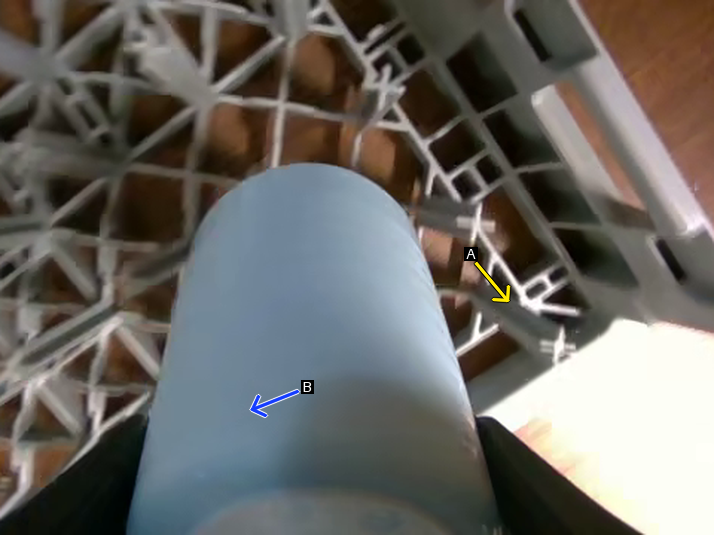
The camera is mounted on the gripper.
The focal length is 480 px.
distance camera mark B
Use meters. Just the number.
0.071
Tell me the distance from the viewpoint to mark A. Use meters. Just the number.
0.253
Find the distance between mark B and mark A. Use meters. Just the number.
0.204
